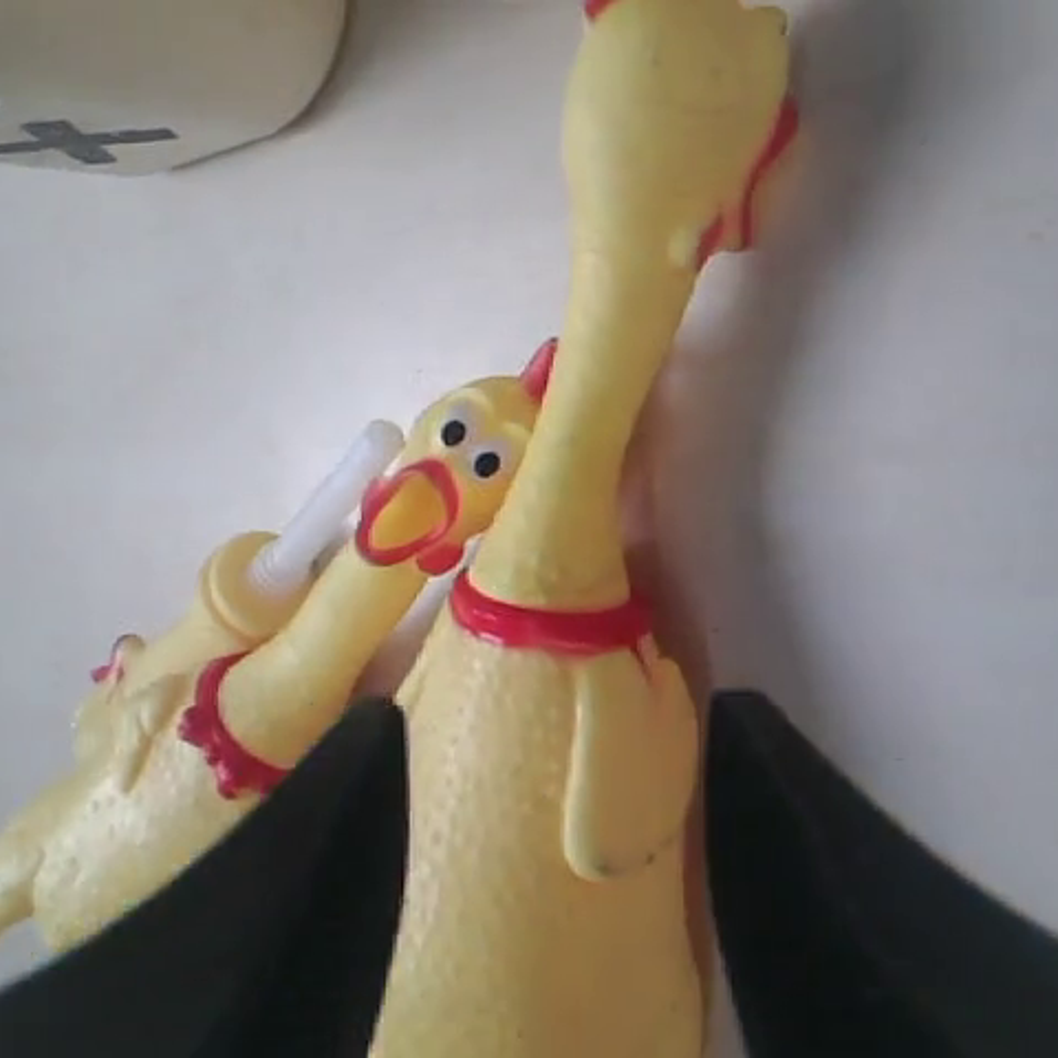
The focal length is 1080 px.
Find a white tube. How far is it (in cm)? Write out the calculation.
Position in the image: (283, 563)
Edge pixels: (261, 592), (397, 430)
Size in the image = sqrt((397 - 261)^2 + (592 - 430)^2) = 212 px
True size ≈ 7.0 cm
Depth = focal length * true size / size in the image = 1080 * 7.0 / 212 = 35.7 cm
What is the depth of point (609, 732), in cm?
23.1
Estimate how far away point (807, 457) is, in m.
0.25
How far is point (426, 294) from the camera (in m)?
0.33
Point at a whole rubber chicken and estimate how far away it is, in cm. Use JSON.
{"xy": [552, 721], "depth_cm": 23.0}
